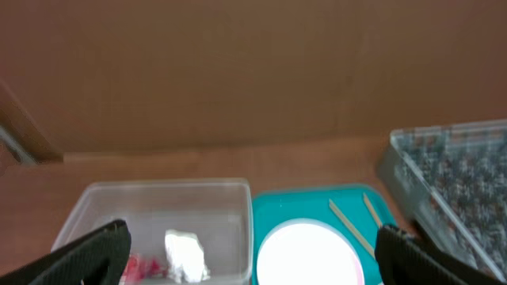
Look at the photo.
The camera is 19.7 inches above the tabletop.
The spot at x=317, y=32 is 12.0 inches above the tabletop.
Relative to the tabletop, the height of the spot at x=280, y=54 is 10.2 inches.
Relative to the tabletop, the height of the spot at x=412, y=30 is 11.8 inches.
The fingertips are 16.1 inches off the tabletop.
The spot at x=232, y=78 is 8.2 inches above the tabletop.
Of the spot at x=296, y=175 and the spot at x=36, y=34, the spot at x=36, y=34 is higher.
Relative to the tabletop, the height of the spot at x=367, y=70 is 8.3 inches.
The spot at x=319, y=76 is 8.0 inches above the tabletop.
